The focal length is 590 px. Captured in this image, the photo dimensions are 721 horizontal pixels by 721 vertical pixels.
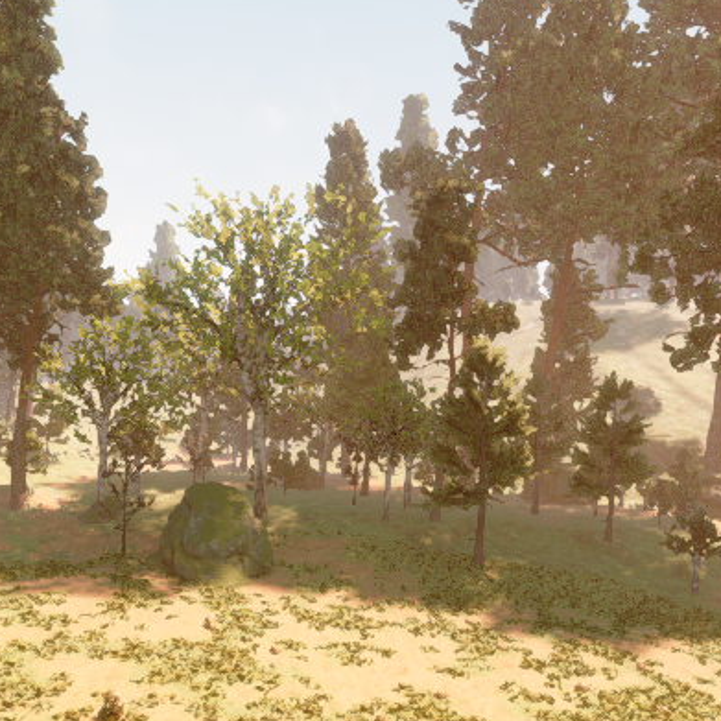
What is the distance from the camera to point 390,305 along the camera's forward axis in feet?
145

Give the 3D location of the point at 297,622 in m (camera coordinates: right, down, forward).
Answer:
(-2.95, 12.37, 26.32)

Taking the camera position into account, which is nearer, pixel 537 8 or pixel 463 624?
pixel 463 624

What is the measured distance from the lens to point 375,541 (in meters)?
37.8

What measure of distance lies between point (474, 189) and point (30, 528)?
125ft

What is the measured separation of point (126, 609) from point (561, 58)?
59.2 metres

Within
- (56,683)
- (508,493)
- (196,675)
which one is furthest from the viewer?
(508,493)

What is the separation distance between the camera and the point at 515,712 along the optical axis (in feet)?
63.3

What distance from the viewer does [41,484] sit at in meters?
54.1

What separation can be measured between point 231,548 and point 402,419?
1371cm

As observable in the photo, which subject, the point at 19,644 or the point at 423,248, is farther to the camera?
the point at 423,248

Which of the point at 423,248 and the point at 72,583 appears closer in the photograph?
the point at 72,583

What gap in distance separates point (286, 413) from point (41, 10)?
38.2 metres

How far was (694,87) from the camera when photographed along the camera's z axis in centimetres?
5712

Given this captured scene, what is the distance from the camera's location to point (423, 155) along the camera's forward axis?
197 ft

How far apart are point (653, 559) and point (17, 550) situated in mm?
40606

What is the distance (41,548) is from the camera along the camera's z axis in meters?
35.5

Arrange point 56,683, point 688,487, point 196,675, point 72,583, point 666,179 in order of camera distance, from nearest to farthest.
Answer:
point 56,683 → point 196,675 → point 72,583 → point 688,487 → point 666,179

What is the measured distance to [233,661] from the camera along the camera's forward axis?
20.9m

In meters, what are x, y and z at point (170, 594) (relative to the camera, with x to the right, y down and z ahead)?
(-9.42, 11.69, 27.79)

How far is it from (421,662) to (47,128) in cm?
4217

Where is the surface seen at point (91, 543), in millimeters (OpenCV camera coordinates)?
(-17441, 11933, 36551)

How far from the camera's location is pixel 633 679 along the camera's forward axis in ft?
74.0
